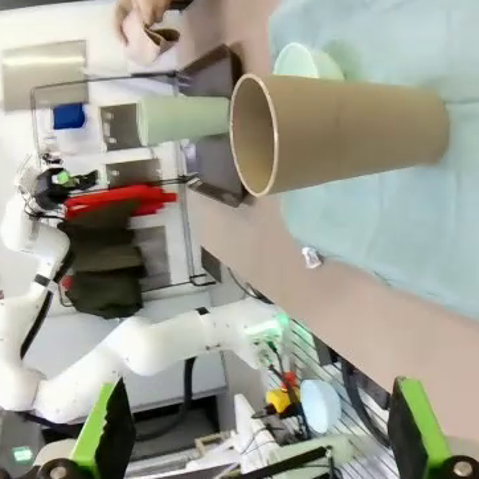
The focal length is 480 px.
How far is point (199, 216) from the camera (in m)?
1.17
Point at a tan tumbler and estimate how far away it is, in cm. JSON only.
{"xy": [340, 130], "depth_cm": 30.9}
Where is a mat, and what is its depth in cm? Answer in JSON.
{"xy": [446, 230], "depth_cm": 37.5}
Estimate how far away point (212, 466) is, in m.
1.12
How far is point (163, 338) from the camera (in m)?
1.06
